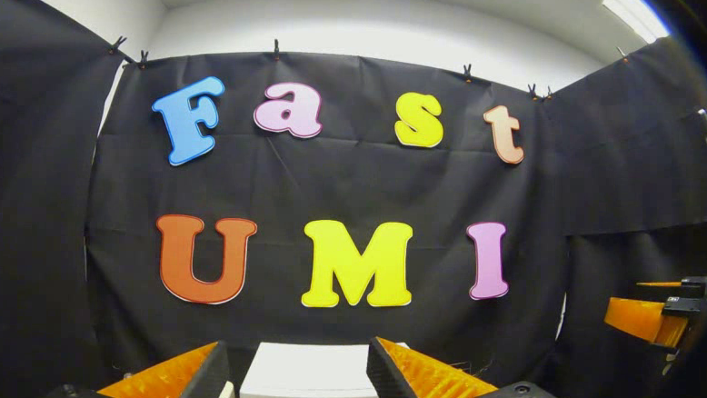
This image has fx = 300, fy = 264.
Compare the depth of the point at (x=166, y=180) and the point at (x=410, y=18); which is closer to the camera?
The point at (x=166, y=180)
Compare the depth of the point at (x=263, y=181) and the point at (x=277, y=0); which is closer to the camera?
The point at (x=263, y=181)
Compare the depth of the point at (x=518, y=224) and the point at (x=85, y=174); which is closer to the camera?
The point at (x=85, y=174)
